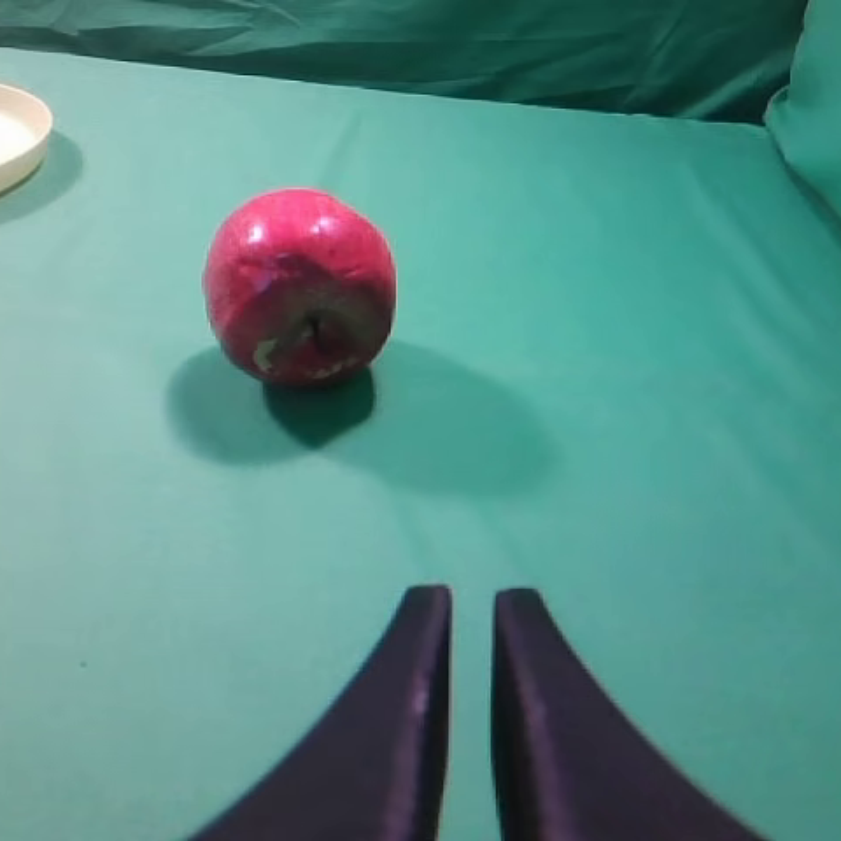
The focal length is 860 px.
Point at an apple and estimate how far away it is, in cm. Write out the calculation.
Pixel: (298, 275)
Endpoints: (299, 190), (299, 386)
Apparent size = 386 − 190 = 196 px
Real size ≈ 7.8 cm
Depth = focal length × real size ÷ apparent size = 860 × 7.8 ÷ 196 = 34.2 cm
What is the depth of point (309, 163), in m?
0.550
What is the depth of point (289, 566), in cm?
29.3
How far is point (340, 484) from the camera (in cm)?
32.6
